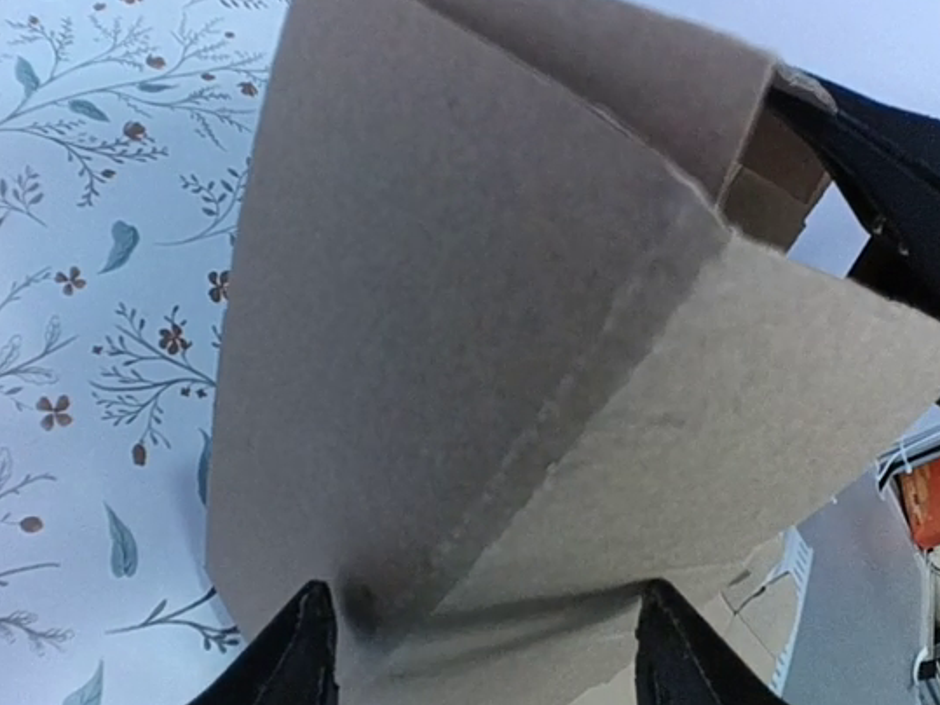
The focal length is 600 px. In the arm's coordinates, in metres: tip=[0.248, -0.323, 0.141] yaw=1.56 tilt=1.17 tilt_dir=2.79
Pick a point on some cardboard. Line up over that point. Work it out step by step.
Cardboard: pixel (524, 386)
Where the gripper would land: (488, 615)
Gap right in the picture ≈ -0.028 m, after correcting for the viewing angle (in raw pixels, the point is right of the landing spot)
Gap up in the picture ≈ 0.018 m
Picture right, in the arm's axes = (cos(yaw), sin(yaw)) = (cos(1.56), sin(1.56)) = (0.011, 1.000)
Picture up, in the arm's axes = (-sin(yaw), cos(yaw)) = (-1.000, 0.011)
Move = gap right * picture right + gap up * picture up = -0.028 * (0.011, 1.000) + 0.018 * (-1.000, 0.011) = (-0.018, -0.028) m
Goal = tip + move = (0.248, -0.323) + (-0.018, -0.028) = (0.230, -0.351) m
Length of the move = sqrt((-0.018)^2 + (-0.028)^2) = 0.033 m
Lined up before moving (within 0.02 m)? 0.033 >= 0.02, so no
